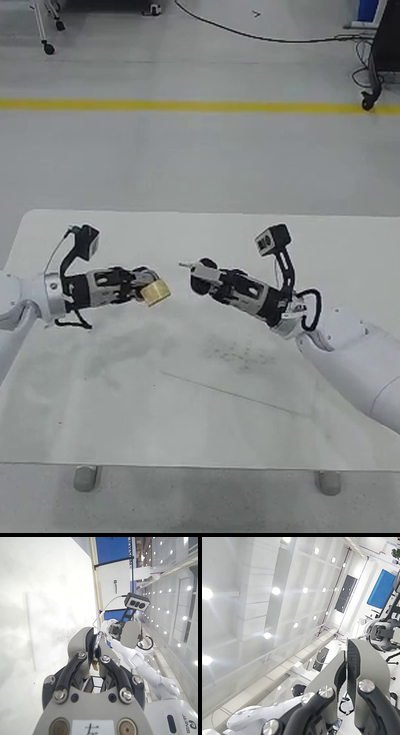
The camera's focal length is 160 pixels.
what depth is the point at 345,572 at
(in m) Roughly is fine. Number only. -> 6.4
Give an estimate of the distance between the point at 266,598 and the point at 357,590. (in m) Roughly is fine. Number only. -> 3.8
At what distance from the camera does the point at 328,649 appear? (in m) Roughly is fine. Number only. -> 6.6
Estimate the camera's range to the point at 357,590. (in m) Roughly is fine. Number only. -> 6.2
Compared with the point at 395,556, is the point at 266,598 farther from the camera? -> nope
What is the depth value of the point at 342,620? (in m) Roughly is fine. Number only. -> 6.4
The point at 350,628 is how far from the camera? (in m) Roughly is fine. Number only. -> 6.2
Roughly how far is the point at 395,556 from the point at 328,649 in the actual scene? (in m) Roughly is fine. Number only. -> 4.4
